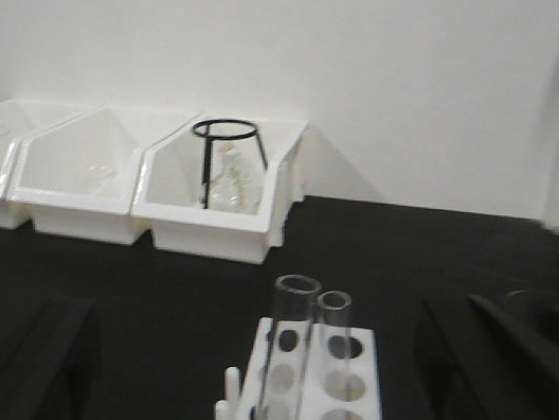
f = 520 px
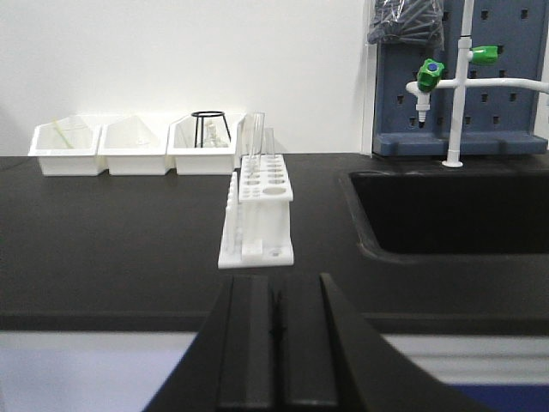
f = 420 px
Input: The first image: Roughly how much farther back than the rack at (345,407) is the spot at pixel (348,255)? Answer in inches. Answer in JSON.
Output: {"answer_in": 13.4}
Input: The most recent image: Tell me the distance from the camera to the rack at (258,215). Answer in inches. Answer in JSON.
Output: {"answer_in": 22.5}
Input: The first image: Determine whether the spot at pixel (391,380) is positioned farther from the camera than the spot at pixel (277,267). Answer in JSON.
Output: {"answer": false}
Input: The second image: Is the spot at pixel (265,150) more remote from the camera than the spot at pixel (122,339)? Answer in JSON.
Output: {"answer": true}
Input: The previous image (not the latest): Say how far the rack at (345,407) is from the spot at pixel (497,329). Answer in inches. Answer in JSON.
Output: {"answer_in": 7.7}
